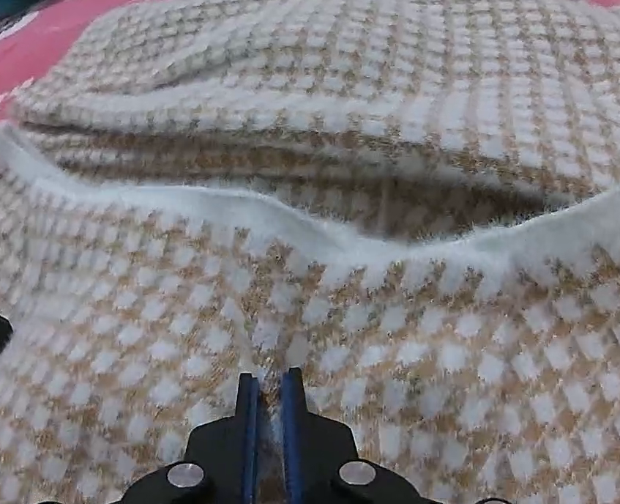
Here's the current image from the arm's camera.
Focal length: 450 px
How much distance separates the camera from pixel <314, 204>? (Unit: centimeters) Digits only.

16.8

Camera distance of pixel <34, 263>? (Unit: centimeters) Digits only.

18.6

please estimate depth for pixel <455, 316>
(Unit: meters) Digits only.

0.130

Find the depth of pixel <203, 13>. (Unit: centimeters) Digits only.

24.3

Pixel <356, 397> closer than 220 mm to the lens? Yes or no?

Yes

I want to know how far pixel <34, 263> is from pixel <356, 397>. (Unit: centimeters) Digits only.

16.1

